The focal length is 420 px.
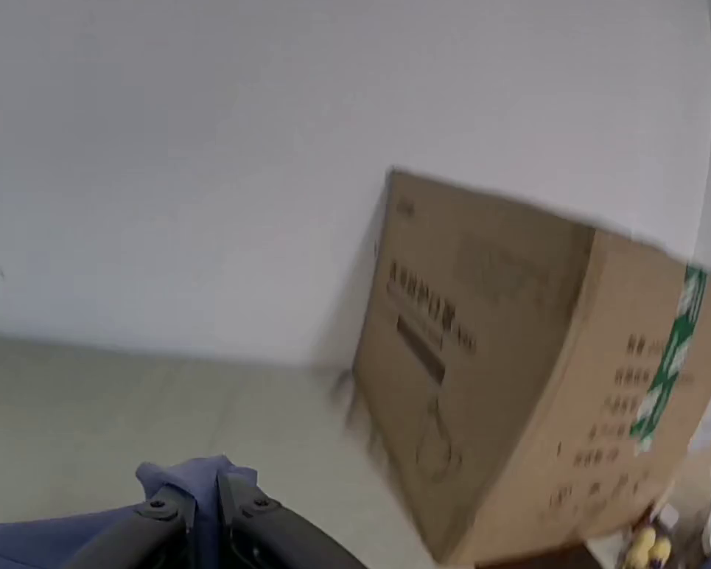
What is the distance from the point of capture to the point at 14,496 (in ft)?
1.302

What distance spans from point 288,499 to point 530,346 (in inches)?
16.31

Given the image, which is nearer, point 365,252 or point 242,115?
point 242,115

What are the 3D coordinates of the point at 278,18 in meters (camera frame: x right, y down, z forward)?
(-0.123, -0.567, 0.777)

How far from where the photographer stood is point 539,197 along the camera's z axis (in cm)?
109.7

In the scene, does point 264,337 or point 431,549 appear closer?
point 431,549

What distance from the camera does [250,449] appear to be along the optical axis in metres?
0.681

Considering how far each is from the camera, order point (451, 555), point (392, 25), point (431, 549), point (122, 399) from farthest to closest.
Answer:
point (392, 25)
point (122, 399)
point (431, 549)
point (451, 555)

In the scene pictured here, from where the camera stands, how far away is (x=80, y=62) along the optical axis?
672 mm

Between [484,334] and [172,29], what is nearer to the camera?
[484,334]

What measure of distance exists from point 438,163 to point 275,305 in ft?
1.698

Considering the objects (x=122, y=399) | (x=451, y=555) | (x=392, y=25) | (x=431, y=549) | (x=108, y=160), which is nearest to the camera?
(x=451, y=555)

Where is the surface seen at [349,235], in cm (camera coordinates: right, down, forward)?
(-1.1, -11.3, 97.9)

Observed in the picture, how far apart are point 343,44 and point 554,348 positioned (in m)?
0.734

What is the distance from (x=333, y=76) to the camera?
33.53 inches

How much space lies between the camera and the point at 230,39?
0.762m

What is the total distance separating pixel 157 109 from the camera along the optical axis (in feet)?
2.498

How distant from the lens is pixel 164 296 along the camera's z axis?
2.930 ft

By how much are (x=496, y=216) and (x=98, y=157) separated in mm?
780

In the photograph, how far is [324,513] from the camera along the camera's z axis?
58.8 cm

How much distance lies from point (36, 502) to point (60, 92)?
0.815m

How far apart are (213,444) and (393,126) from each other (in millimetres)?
764

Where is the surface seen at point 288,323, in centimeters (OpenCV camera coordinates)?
(-16.0, 9.5, 100.5)
